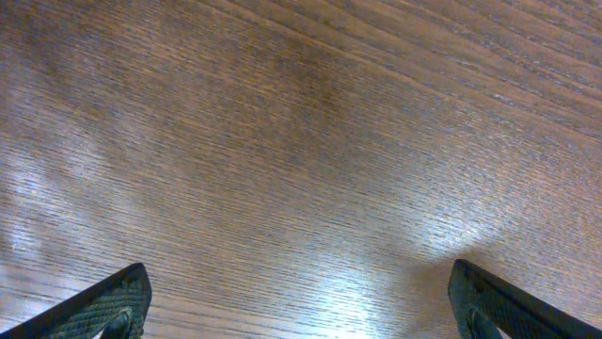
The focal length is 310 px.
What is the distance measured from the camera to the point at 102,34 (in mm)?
116

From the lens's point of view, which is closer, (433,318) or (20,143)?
(20,143)

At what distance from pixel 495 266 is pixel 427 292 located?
0.123 ft

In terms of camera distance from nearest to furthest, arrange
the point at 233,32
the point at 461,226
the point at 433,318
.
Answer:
1. the point at 233,32
2. the point at 461,226
3. the point at 433,318

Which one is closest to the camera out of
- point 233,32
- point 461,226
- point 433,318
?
point 233,32

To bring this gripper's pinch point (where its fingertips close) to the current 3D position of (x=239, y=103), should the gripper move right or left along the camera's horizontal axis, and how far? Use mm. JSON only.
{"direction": "left", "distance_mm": 25}

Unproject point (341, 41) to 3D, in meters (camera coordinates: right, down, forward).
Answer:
(0.016, -0.050, 0.119)

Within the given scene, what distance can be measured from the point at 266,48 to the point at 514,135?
0.12 m

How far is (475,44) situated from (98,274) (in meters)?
0.20

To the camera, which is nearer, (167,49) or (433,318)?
(167,49)

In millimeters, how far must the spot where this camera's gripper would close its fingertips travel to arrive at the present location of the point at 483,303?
51

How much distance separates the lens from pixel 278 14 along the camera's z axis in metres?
0.12

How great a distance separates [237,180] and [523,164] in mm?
132

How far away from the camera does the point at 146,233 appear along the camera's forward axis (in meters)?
0.15

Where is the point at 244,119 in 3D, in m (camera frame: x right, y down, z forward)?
(-0.024, -0.021, 0.129)

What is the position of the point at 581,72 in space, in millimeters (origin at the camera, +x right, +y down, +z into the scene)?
(117, -41, 126)

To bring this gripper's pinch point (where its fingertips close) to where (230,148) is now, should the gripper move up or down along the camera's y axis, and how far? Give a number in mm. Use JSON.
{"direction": "up", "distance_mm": 43}

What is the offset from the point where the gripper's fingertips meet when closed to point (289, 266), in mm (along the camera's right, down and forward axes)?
(-6, 15, 60)

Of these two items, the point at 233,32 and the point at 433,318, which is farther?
the point at 433,318

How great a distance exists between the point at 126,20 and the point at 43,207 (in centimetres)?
9.4

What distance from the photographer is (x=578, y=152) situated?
139 millimetres

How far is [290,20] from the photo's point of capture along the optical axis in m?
0.12

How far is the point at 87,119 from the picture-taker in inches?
4.97

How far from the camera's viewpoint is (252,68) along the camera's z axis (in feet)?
0.40

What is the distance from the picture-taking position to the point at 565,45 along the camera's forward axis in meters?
0.12

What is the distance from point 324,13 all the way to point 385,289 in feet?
0.45

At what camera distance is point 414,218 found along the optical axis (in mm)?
148
